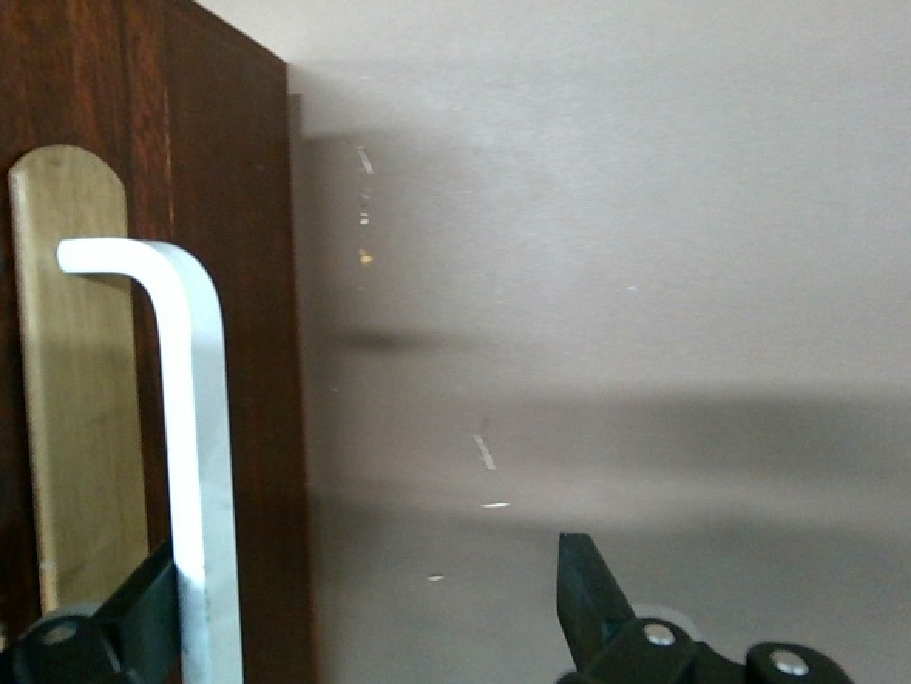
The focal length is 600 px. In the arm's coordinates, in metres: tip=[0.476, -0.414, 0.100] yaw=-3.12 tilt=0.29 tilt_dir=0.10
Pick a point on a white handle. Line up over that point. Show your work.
White handle: at (178, 286)
Where the gripper would land: (469, 431)
Gap right in the picture ≈ -0.026 m
Gap up in the picture ≈ 0.075 m
Picture right, in the arm's axes = (cos(yaw), sin(yaw)) = (cos(-3.12), sin(-3.12)) = (-1.000, -0.022)
Picture up, in the arm's axes = (-sin(yaw), cos(yaw)) = (0.022, -1.000)
Move = gap right × picture right + gap up × picture up = -0.026 × (-1.000, -0.022) + 0.075 × (0.022, -1.000) = (0.028, -0.074) m
Goal = tip + move = (0.476, -0.414) + (0.028, -0.074) = (0.504, -0.488) m
Distance to move = √(0.028² + (-0.074)²) = 0.079 m
Lined up already (within 0.02 m)? 0.079 ≥ 0.02, so no
